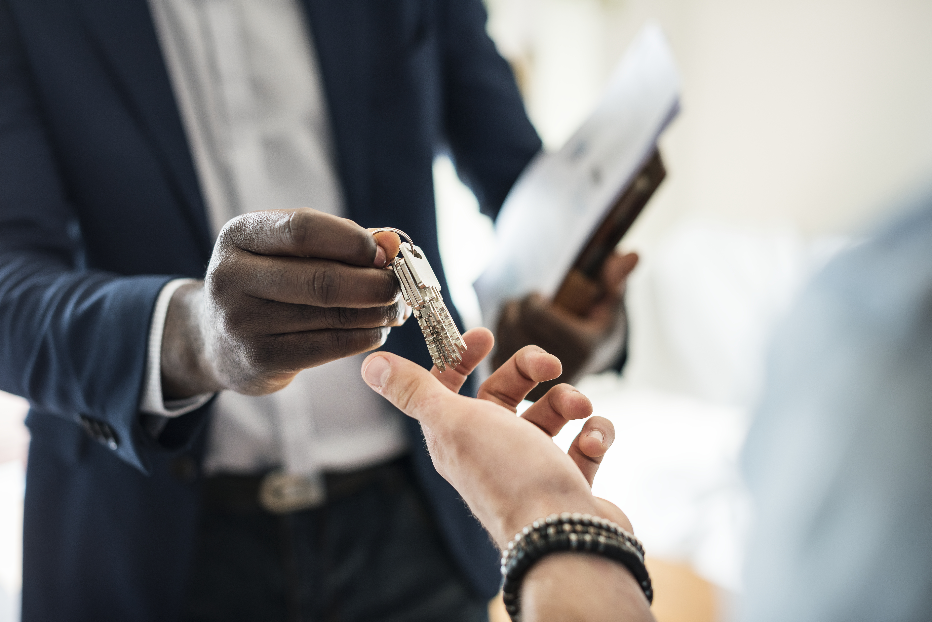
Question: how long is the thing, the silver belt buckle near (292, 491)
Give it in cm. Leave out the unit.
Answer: 5.4

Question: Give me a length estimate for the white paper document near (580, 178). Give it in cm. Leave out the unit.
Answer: 26.7

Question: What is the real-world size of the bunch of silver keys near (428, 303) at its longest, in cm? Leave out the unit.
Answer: 7.0

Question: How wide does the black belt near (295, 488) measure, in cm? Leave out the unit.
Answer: 2.8

